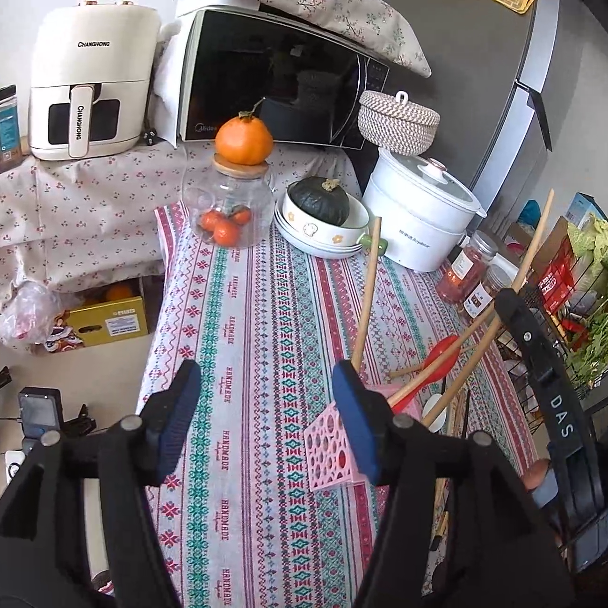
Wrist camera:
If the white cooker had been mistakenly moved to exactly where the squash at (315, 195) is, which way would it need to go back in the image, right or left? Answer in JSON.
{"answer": "right"}
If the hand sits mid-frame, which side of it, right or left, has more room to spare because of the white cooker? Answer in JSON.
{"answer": "left"}
